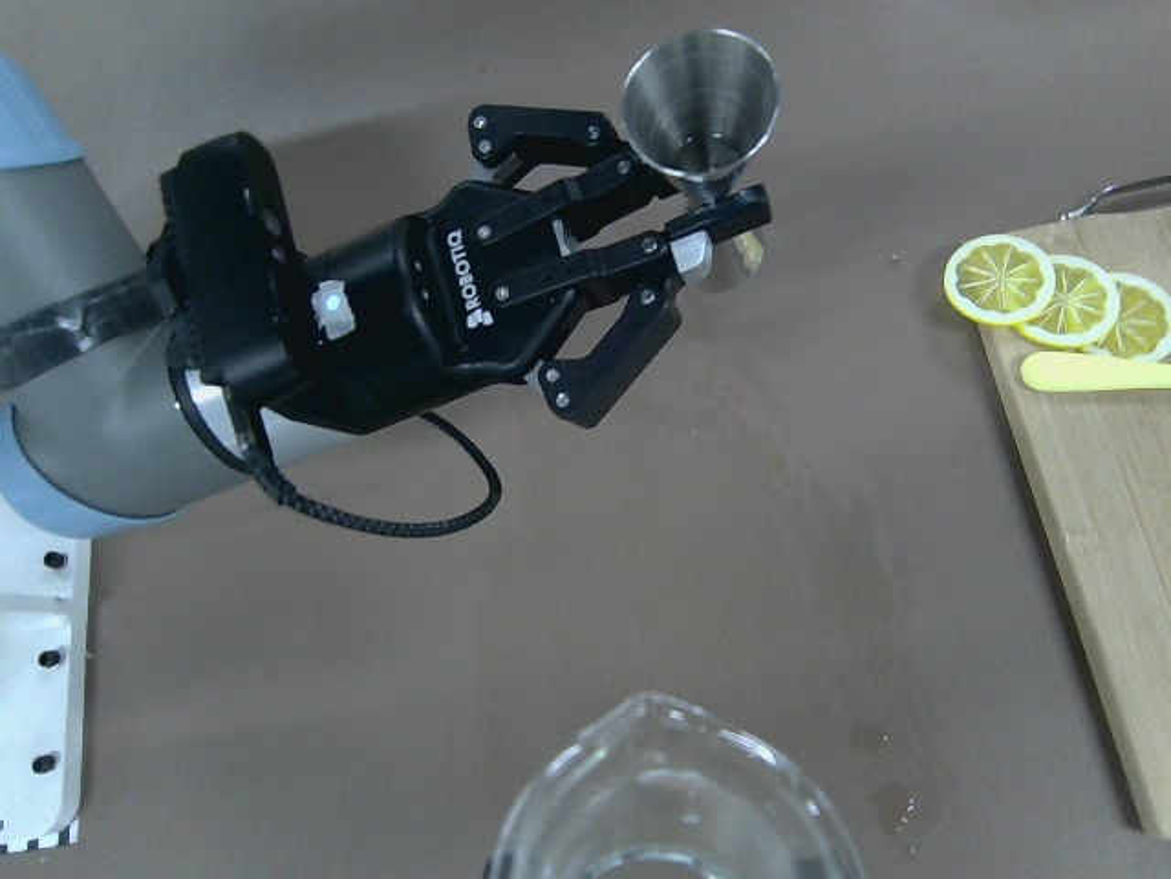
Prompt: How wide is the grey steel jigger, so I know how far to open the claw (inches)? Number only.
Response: 1.9

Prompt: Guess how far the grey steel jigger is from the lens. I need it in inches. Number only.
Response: 11.3

